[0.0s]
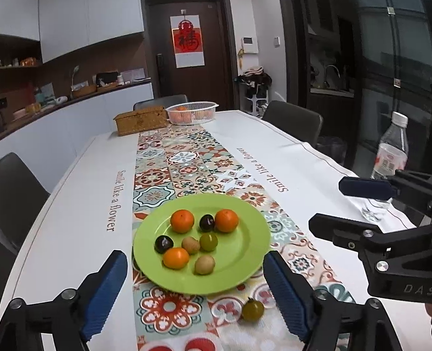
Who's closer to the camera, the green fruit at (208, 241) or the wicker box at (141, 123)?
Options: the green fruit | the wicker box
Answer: the green fruit
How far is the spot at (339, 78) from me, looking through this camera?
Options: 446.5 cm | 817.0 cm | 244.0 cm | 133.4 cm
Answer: 244.0 cm
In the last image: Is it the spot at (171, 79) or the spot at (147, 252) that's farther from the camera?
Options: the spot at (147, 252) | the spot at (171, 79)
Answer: the spot at (171, 79)
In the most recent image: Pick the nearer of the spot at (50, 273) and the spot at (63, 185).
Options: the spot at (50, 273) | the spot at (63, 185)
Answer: the spot at (50, 273)
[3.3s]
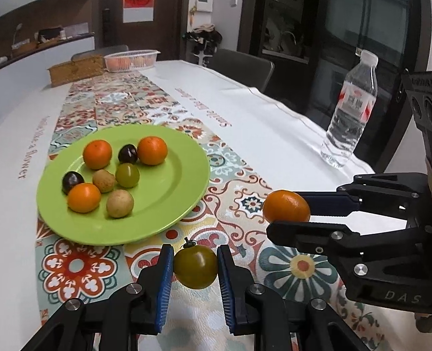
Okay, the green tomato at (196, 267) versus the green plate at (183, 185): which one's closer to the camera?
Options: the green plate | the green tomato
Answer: the green tomato
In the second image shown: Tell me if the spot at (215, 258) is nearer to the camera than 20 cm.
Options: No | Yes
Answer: Yes
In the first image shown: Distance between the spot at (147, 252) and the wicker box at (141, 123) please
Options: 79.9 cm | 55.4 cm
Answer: 79.9 cm
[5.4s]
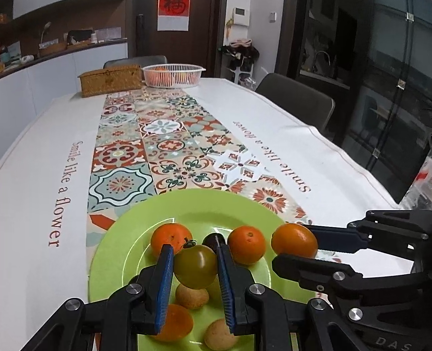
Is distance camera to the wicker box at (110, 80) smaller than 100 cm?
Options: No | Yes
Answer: Yes
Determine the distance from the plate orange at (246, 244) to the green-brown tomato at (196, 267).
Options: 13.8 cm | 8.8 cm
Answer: 8.8 cm
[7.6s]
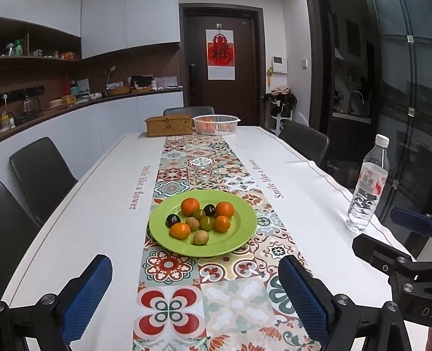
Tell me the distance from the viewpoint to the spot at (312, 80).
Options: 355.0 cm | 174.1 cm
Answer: 174.1 cm
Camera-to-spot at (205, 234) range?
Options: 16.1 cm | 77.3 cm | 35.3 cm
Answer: 35.3 cm
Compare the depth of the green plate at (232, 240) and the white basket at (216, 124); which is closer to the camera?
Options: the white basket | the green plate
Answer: the green plate
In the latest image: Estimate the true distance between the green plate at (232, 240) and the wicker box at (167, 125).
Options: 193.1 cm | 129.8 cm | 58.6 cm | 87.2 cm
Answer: 87.2 cm
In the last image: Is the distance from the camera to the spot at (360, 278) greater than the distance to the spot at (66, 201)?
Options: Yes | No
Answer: No
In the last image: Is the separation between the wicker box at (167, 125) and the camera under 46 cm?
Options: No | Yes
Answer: No
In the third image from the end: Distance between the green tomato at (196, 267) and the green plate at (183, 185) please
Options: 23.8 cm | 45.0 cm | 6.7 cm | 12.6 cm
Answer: 12.6 cm
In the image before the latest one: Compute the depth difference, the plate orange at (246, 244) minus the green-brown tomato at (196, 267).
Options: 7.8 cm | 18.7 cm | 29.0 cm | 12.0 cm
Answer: 7.8 cm
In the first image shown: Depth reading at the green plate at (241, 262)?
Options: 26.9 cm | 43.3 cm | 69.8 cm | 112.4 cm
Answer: 26.9 cm
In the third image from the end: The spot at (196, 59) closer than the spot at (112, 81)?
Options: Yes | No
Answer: No
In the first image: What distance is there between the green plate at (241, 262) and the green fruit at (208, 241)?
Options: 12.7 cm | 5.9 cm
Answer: 5.9 cm
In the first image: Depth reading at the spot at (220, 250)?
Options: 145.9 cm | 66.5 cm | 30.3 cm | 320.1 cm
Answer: 30.3 cm
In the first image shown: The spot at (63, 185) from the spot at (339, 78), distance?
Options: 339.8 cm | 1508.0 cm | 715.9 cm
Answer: 339.8 cm
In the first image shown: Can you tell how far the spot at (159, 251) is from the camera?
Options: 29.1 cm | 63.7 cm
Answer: 29.1 cm
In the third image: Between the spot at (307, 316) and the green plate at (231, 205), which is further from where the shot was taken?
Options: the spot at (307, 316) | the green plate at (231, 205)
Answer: the green plate at (231, 205)
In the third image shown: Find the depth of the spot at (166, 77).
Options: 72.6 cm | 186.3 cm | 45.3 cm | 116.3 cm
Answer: 72.6 cm
